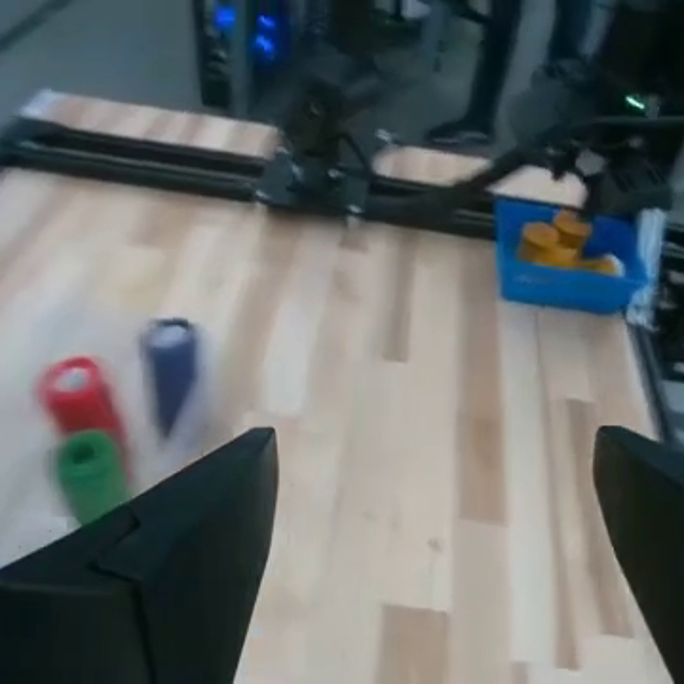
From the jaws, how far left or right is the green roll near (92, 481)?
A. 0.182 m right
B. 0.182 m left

B

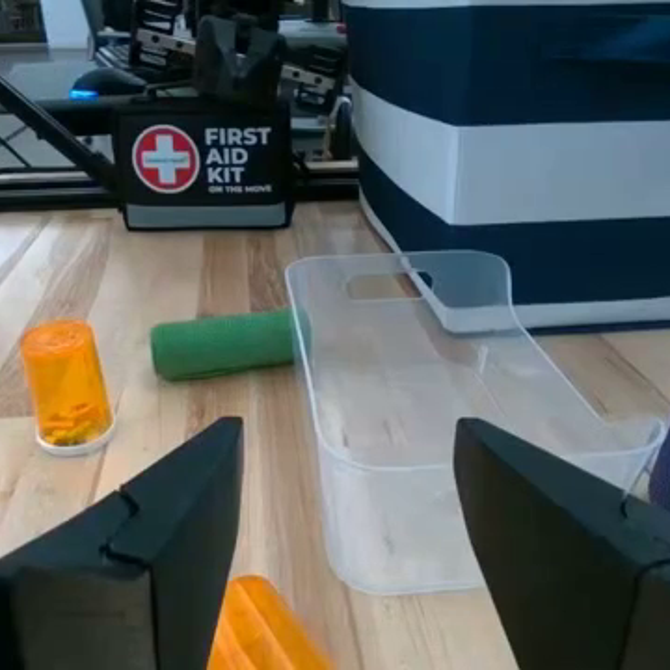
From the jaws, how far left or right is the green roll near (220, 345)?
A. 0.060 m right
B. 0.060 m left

B

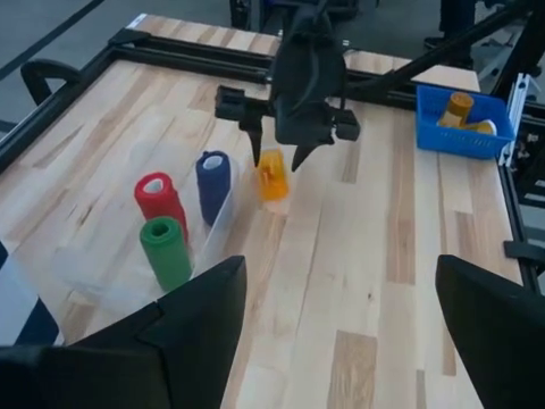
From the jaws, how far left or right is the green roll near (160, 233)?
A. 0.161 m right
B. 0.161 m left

B

